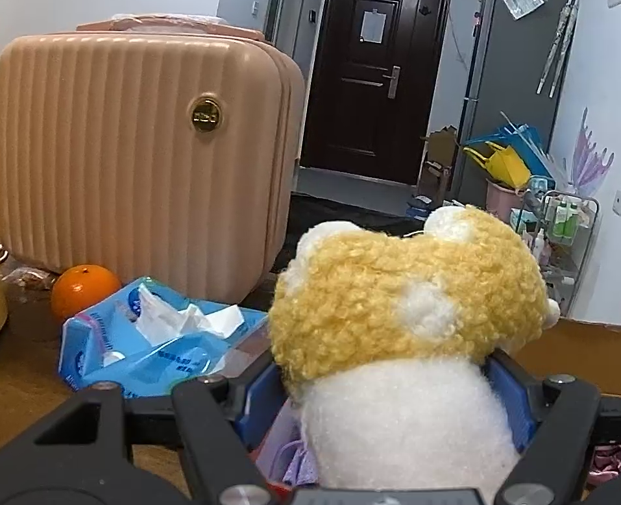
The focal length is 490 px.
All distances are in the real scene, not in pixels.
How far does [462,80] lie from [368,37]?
987mm

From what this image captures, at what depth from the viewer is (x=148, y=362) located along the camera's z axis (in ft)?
0.922

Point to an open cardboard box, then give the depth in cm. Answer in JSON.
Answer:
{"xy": [605, 356], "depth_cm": 34.2}

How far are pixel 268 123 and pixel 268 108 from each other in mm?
13

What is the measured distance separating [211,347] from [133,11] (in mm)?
2778

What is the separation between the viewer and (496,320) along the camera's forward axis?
0.436ft

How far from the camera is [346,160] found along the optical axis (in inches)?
186.25

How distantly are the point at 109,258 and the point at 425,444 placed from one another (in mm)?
376

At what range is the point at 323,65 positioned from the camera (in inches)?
176.23

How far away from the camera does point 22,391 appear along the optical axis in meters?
0.290

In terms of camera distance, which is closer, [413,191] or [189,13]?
[189,13]

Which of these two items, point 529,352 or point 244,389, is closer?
point 244,389

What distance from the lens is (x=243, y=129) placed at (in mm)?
354

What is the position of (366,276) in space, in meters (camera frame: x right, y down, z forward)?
(0.014, 0.006, 0.124)

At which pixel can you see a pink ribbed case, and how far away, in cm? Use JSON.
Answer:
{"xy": [138, 161], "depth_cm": 37.6}

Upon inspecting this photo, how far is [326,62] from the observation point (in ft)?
14.650

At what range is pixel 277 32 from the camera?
3654mm

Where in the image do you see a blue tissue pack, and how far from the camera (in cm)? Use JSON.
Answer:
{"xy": [158, 337], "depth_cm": 29.8}

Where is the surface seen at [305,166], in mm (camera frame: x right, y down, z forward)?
(-55, -861, 4850)

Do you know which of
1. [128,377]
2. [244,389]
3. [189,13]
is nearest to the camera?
[244,389]
